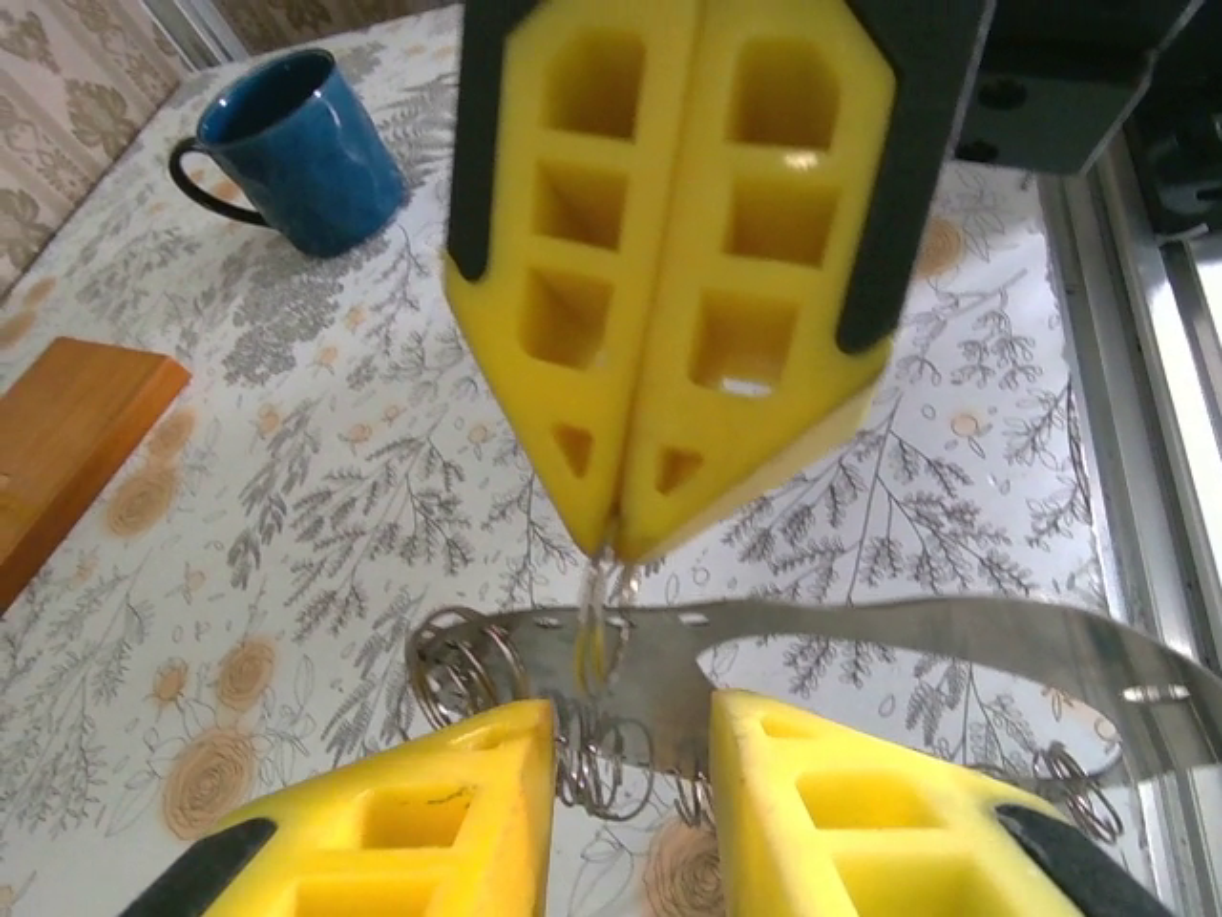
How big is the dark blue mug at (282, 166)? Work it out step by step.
True size ≈ 11.3 cm
Edges: (231, 84), (337, 252)
Size in the image = √((337 - 231)² + (252 - 84)²) = 199 px
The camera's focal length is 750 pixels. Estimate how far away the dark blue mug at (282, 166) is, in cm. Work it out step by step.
Distance = focal length × true size / size in the image = 750 × 11.3 / 199 = 42.6 cm
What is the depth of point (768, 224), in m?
0.078
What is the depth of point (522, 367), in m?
0.084
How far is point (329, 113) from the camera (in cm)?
40.2
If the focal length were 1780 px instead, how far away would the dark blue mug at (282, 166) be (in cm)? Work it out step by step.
Distance = focal length × true size / size in the image = 1780 × 11.3 / 199 = 101.1 cm
